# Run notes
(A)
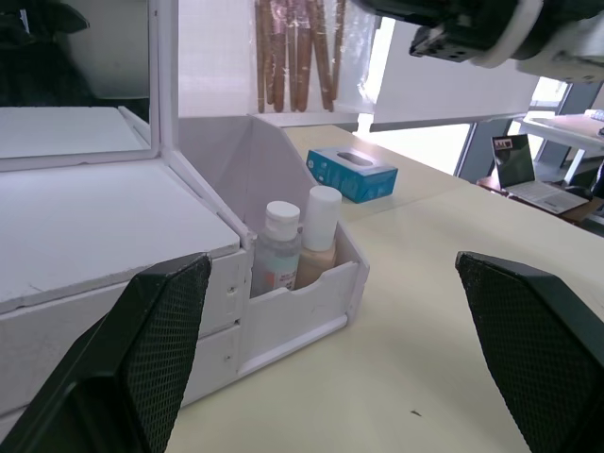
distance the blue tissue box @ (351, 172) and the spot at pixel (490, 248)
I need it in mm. 213
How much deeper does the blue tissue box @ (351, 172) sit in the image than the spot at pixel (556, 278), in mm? 469
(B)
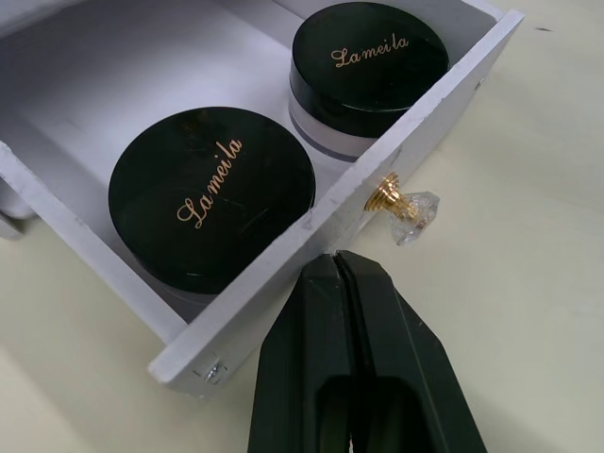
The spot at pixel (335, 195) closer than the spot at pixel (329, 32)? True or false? True.
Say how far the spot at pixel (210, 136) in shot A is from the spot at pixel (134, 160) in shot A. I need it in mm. 89
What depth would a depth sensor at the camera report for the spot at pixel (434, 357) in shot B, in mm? 62
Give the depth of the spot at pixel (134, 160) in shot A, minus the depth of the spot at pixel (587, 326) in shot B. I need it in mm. 149
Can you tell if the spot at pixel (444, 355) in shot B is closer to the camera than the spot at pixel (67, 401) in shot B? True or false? True.
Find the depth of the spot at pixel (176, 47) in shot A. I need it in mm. 236
